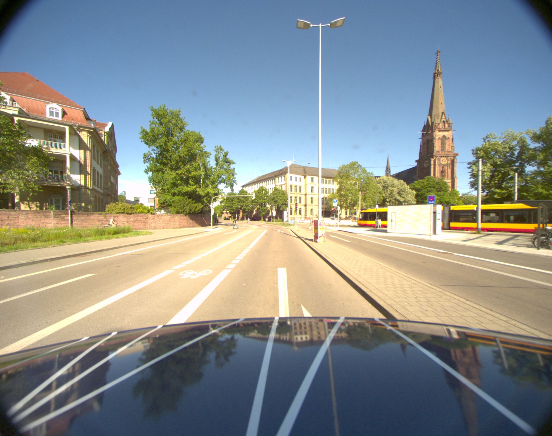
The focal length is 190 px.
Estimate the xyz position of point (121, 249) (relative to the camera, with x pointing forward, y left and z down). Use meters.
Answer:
(11.54, 9.26, 1.74)

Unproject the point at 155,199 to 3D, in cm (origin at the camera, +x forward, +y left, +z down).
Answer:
(6474, 4055, -692)

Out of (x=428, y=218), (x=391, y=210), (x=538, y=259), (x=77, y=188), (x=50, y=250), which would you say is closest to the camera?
(x=538, y=259)

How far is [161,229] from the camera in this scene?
90.1 ft

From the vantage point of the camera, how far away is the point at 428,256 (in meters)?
8.66

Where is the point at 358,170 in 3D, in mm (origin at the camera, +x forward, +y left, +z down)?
(64430, -26991, -16549)

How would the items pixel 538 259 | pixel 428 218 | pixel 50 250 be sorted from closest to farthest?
pixel 538 259 → pixel 50 250 → pixel 428 218

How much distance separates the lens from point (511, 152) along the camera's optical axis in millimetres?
43383

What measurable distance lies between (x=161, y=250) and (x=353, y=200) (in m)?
60.2

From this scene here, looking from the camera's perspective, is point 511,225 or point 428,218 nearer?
point 428,218

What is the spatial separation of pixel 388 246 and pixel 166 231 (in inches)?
973

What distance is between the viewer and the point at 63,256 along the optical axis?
9067 mm

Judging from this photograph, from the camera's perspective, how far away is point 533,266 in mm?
6970

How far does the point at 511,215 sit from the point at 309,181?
204 ft

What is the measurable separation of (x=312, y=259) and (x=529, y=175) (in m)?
58.0

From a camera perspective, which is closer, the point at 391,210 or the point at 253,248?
the point at 253,248

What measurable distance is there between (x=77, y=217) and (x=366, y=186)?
6490 centimetres

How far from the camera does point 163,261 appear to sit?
804 centimetres

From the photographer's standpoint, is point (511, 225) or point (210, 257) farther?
point (511, 225)

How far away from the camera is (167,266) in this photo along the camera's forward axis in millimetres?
7172

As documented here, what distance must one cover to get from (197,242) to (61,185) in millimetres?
26992

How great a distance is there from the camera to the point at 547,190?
34471 mm

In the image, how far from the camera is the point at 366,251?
31.0 ft
